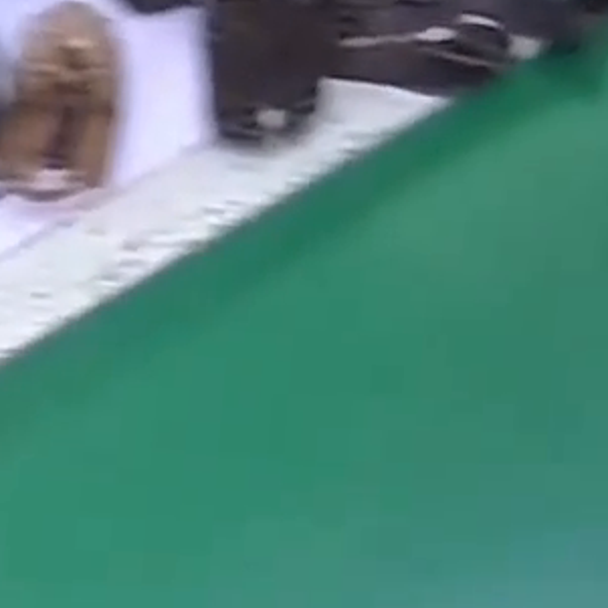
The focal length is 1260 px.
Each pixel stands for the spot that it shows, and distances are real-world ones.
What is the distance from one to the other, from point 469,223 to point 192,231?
0.134 metres

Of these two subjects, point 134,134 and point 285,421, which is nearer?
point 285,421

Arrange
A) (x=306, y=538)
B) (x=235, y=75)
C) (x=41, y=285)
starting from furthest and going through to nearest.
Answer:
(x=235, y=75), (x=41, y=285), (x=306, y=538)

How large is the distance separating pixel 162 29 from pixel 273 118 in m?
0.089

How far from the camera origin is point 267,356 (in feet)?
1.870

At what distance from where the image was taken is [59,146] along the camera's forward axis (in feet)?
2.129

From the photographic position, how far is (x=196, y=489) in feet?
1.812

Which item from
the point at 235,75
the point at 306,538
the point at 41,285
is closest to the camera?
the point at 306,538

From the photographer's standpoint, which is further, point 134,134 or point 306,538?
point 134,134

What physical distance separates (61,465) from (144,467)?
36 millimetres

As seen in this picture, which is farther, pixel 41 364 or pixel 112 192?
pixel 112 192

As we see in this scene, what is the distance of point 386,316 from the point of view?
0.569 metres

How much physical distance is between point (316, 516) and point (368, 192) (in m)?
0.164

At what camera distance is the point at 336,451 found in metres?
0.550

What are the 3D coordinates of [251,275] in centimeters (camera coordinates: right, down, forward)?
(-2.4, -1.3, 59.2)

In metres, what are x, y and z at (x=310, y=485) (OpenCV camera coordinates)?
(0.003, 0.080, 0.547)

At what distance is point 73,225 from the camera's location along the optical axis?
619 millimetres

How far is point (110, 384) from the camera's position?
22.35 inches

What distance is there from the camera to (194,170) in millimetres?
636

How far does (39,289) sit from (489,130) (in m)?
0.238

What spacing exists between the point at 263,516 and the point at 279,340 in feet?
0.265

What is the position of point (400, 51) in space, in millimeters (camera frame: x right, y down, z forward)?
(51, -132, 668)

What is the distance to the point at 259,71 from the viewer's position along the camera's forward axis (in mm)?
665
